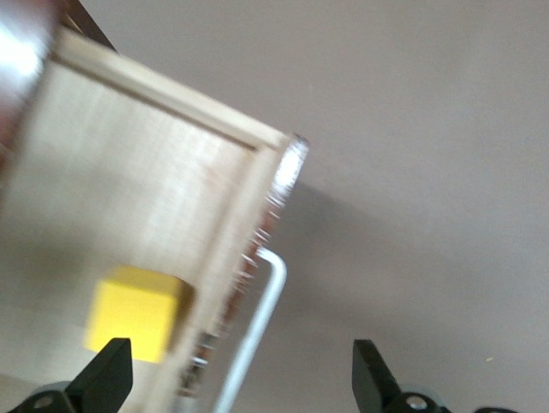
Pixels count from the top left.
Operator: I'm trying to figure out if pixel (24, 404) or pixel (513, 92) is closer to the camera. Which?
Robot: The closer one is pixel (24, 404).
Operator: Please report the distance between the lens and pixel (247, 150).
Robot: About 0.287 meters.
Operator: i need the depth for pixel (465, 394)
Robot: Pixel (465, 394) sits about 0.478 meters away.
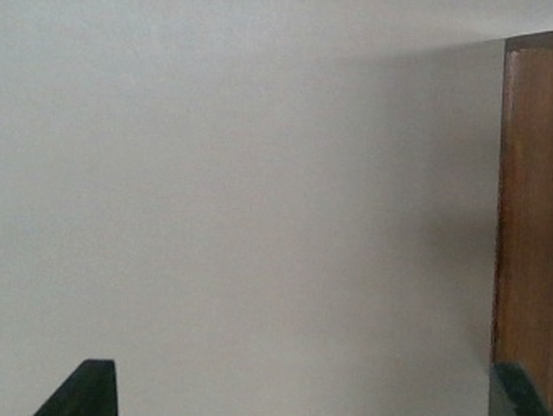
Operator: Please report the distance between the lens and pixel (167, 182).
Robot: About 0.647 meters.
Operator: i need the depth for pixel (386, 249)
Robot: Pixel (386, 249) sits about 0.633 meters away.
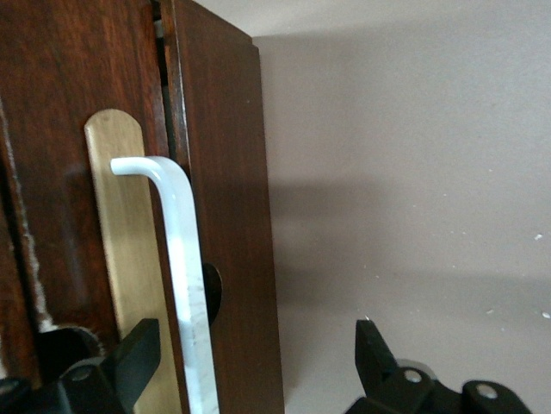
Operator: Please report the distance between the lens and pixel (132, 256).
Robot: About 0.157 meters.
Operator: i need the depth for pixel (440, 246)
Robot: Pixel (440, 246) sits about 0.242 meters away.
